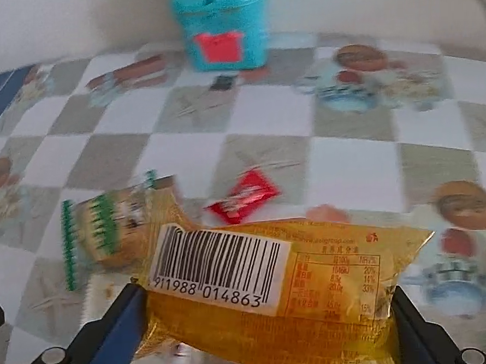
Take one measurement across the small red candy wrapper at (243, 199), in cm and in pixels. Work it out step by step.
Real span ≈ 2.1 cm
Opposite edges: (232, 187), (255, 212)
Span in the image = sqrt((255 - 232)^2 + (212 - 187)^2) = 34 px
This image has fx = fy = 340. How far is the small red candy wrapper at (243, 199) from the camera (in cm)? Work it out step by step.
Depth = focal length * real span / span in the image = 340 * 2.1 / 34 = 21.0 cm
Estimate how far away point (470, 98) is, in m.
0.26
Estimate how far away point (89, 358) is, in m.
0.07
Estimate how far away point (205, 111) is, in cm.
28.3
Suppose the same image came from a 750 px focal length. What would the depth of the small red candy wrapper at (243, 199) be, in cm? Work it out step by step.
Depth = focal length * real span / span in the image = 750 * 2.1 / 34 = 46.3 cm
